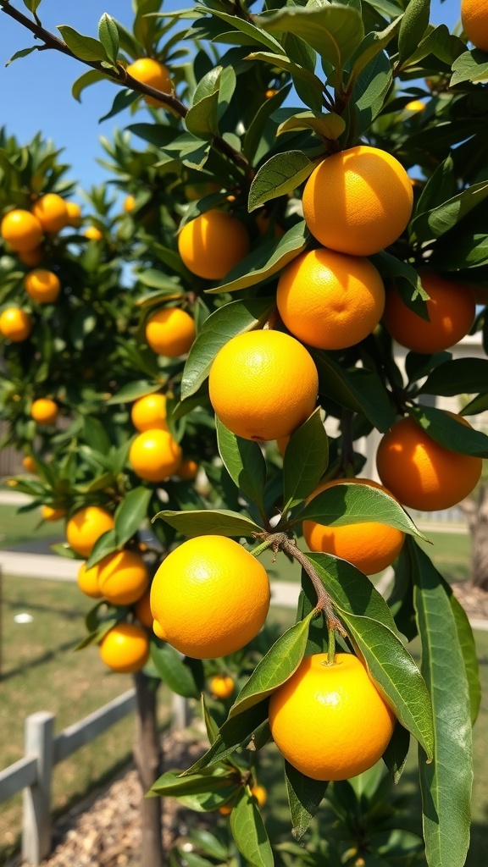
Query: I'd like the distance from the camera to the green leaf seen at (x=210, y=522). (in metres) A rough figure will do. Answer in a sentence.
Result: The green leaf seen at (x=210, y=522) lies at roughly 0.45 m from the camera.
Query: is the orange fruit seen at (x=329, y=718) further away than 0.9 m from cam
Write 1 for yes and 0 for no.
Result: 0
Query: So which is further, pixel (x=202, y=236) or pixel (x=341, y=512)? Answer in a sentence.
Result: Looking at pixel (x=202, y=236) and pixel (x=341, y=512), the one further back is pixel (x=202, y=236).
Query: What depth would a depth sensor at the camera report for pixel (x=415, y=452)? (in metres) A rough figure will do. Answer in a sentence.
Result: The distance between the lens and pixel (x=415, y=452) is 0.51 m.
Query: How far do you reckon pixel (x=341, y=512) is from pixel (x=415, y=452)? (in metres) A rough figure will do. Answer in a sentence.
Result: distance from pixel (x=341, y=512) to pixel (x=415, y=452) is roughly 0.10 m
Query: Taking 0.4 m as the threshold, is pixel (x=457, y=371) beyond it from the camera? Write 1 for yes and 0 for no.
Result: 1
